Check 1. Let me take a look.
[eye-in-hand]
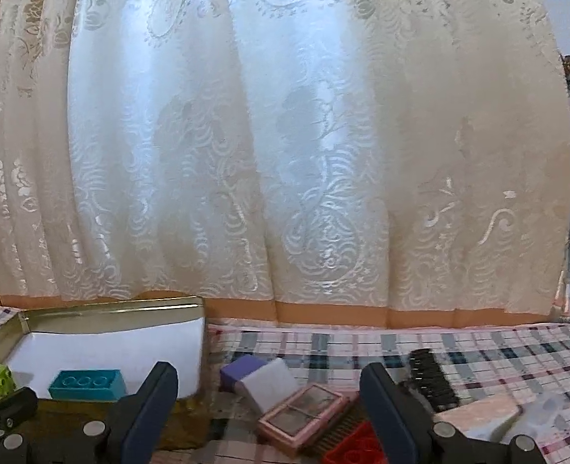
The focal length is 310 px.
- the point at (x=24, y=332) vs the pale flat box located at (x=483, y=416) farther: the point at (x=24, y=332)
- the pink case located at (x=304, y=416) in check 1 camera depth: 20.8 cm
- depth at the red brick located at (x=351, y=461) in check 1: 15.5 cm
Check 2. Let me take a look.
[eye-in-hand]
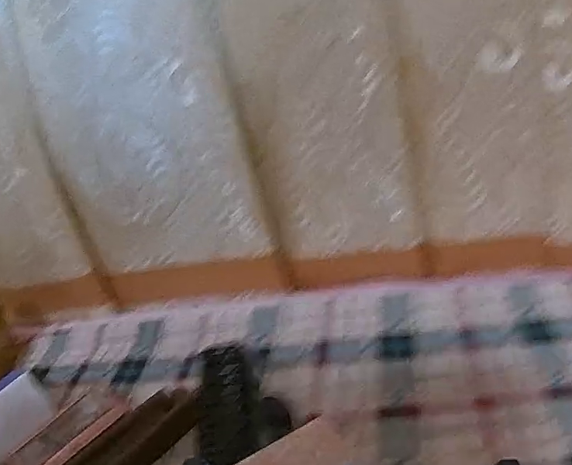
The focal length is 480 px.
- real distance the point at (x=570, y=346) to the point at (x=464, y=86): 16.5 cm
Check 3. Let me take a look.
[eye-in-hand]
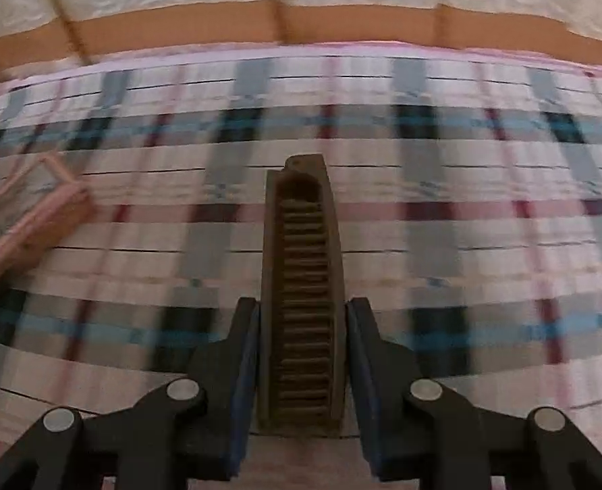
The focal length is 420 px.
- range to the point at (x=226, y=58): 22.0 cm
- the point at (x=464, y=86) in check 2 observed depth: 26.4 cm
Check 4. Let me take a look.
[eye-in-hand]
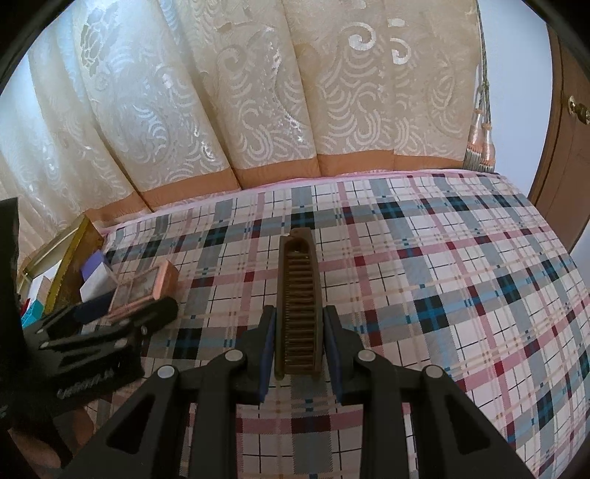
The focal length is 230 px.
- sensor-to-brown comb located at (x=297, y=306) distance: 12.1 cm
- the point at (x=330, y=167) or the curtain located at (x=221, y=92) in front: the curtain located at (x=221, y=92)
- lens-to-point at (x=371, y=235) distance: 18.4 cm
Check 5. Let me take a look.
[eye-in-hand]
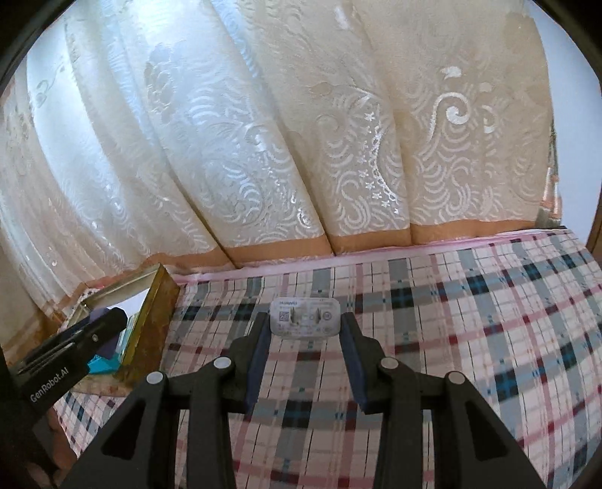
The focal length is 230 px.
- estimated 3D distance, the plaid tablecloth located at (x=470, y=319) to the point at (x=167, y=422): 22.4 cm
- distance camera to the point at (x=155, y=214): 27.1 cm
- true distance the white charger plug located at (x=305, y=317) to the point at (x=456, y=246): 21.6 cm
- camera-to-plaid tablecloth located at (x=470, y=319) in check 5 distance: 16.3 cm
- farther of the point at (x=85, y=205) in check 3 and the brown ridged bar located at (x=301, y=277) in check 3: the point at (x=85, y=205) in check 3
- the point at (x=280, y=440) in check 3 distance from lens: 11.4 cm
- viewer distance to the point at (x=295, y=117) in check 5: 18.3 cm
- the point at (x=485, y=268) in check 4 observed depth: 14.1 cm
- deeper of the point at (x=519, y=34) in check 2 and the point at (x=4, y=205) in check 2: the point at (x=4, y=205) in check 2
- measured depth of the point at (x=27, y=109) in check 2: 31.4 cm
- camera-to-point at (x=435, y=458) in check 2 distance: 18.0 cm
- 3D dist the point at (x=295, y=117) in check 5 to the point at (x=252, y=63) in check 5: 6.8 cm
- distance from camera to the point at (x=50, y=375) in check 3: 12.6 cm
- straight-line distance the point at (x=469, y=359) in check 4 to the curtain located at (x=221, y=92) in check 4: 30.1 cm
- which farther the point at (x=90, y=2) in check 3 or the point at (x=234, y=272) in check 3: the point at (x=90, y=2) in check 3
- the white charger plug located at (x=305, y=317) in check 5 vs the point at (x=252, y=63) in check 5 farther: the point at (x=252, y=63) in check 5
